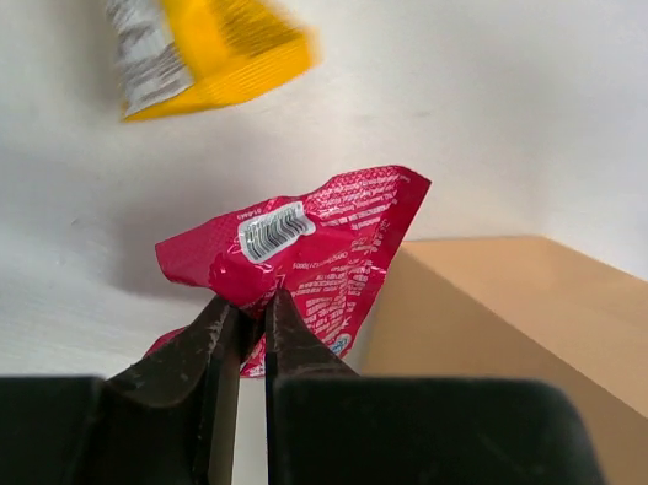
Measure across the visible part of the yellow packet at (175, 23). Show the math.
Actual size ≈ 4.5 cm
Opposite edges: (115, 33), (273, 9)
Size in the image = √((273 − 115)² + (33 − 9)²) = 160 px
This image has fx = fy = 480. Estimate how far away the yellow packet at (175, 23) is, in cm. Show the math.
Distance from the camera = focal length × actual size ÷ size in the image = 480 × 4.5 ÷ 160 = 13.5 cm
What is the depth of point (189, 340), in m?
0.10
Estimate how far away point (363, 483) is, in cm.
3.0
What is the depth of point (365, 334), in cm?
26.0
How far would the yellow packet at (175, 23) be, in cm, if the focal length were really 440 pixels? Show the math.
Distance from the camera = focal length × actual size ÷ size in the image = 440 × 4.5 ÷ 160 = 12.4 cm
